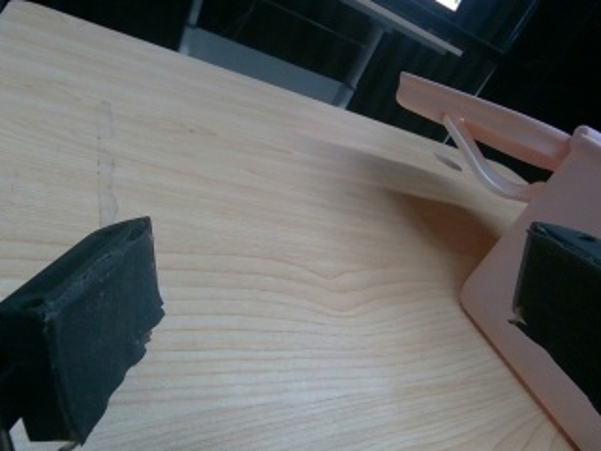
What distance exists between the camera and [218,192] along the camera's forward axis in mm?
251

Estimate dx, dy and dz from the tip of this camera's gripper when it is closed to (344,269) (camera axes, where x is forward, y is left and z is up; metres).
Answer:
(0.132, -0.017, -0.020)

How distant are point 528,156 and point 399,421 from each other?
0.188m

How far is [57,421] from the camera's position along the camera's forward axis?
2.39 inches

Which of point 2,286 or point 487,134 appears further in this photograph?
point 487,134

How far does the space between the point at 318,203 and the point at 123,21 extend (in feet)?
5.232

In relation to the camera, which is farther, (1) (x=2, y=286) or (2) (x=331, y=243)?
(2) (x=331, y=243)

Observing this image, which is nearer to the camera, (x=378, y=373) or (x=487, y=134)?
(x=378, y=373)

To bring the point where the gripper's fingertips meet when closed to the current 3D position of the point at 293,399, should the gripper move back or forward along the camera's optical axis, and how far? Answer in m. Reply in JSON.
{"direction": "forward", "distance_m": 0.046}

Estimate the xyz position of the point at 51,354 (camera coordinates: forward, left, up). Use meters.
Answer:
(0.057, 0.036, -0.018)

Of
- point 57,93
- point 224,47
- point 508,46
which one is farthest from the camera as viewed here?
point 508,46

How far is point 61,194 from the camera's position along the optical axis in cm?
19.1

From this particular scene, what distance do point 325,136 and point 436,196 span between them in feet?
0.433

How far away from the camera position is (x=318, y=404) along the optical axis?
0.528 ft

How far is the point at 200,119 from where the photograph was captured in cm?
32.3

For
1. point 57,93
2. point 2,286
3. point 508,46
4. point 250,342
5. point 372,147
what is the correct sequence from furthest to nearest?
1. point 508,46
2. point 372,147
3. point 57,93
4. point 250,342
5. point 2,286

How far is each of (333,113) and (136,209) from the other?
0.350 m

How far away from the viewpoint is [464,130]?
0.962 feet

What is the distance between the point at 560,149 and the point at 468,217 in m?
0.188

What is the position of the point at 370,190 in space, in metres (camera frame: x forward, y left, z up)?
(0.360, -0.062, 0.031)

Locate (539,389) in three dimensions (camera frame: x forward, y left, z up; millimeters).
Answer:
(222, -131, -90)

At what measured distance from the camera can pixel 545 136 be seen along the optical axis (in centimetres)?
24.5

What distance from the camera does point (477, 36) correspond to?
1.805 metres

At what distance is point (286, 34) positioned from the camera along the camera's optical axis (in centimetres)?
168.0

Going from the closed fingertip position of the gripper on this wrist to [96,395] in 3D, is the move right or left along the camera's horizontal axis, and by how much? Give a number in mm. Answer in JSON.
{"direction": "left", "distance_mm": 44}

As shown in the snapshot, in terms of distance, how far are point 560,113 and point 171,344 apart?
196.6 centimetres

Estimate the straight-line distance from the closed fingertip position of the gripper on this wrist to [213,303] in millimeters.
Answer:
87
